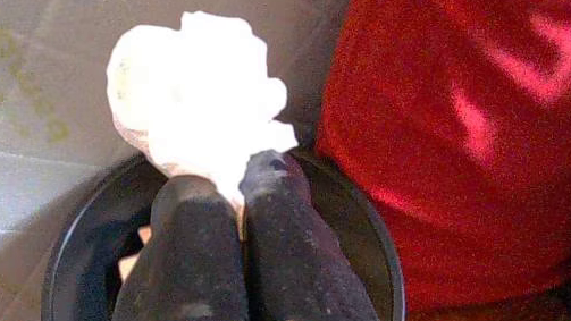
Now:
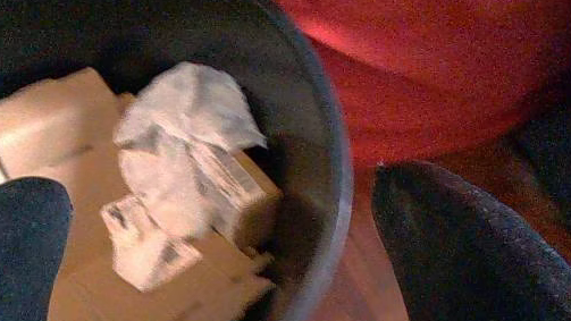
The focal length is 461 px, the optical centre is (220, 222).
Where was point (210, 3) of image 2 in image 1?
[307, 175]
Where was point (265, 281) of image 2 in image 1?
out of view
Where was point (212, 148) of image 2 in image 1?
hidden
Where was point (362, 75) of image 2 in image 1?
[413, 230]
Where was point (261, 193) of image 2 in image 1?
hidden
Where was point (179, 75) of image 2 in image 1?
hidden
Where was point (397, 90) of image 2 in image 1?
[441, 243]
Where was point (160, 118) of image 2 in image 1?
hidden
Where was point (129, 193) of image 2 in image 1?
hidden
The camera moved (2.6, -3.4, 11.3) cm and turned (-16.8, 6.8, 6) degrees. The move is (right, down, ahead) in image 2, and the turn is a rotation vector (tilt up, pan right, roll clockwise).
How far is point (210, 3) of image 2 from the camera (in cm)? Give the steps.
Match in image 1: (307, 175)
Lens distortion: small
Without the rotation = (307, 175) rotated by (16.8, -6.8, -6) degrees = (243, 25)
Disparity in x = 243 - 210 = 33 px
Pixels from centre = 243 - 220 = 23 px
Depth = (focal length * move right - pixels from centre * move ahead) / disparity = (461 * 2.6 - 23 * 11.3) / 33 = (1198.6 - 259.9) / 33 = 938.7 / 33 = 28.4 cm
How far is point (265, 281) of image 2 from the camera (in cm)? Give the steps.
Match in image 1: out of view, so can't triangulate
Depth: about 34.3 cm
